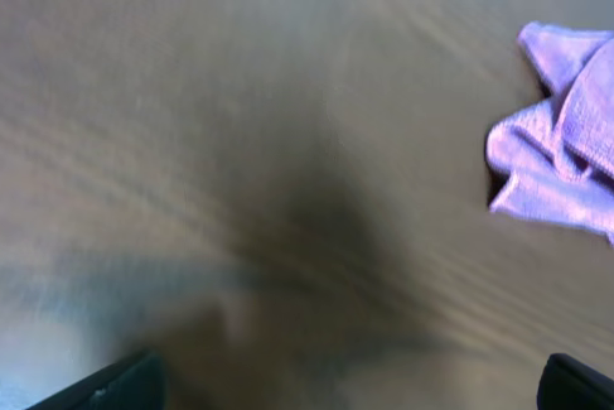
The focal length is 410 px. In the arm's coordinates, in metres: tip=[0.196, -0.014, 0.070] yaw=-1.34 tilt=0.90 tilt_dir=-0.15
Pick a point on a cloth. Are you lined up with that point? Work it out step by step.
Cloth: pixel (584, 150)
Going straight down, the gripper lands at: (259, 375)
Gap right in the picture ≈ 0.194 m
Gap up in the picture ≈ 0.139 m
Picture right, in the arm's axes = (cos(yaw), sin(yaw)) = (cos(-1.34), sin(-1.34)) = (0.229, -0.973)
Picture up, in the arm's axes = (-sin(yaw), cos(yaw)) = (0.973, 0.229)
Move = gap right × picture right + gap up × picture up = 0.194 × (0.229, -0.973) + 0.139 × (0.973, 0.229) = (0.180, -0.157) m
Target = tip + move = (0.196, -0.014) + (0.180, -0.157) = (0.376, -0.171) m
Length of the move = √(0.180² + (-0.157)²) = 0.239 m
Lined up (within 0.02 m)? 0.239 ≥ 0.02, so no
